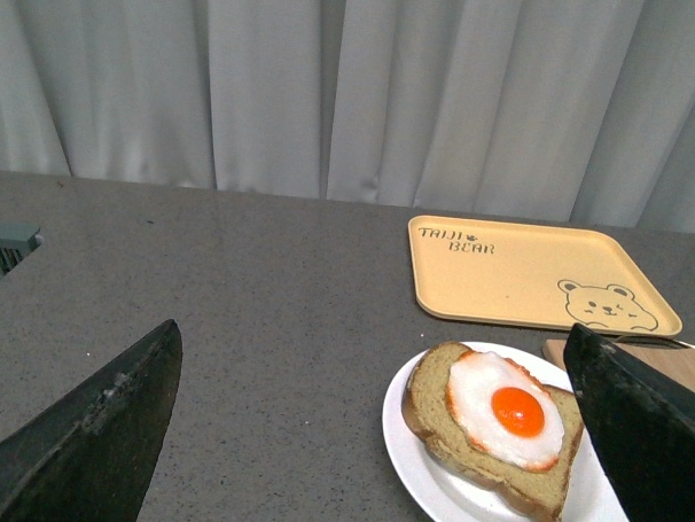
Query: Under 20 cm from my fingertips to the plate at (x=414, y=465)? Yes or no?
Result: No
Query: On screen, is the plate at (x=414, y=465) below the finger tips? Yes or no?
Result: Yes
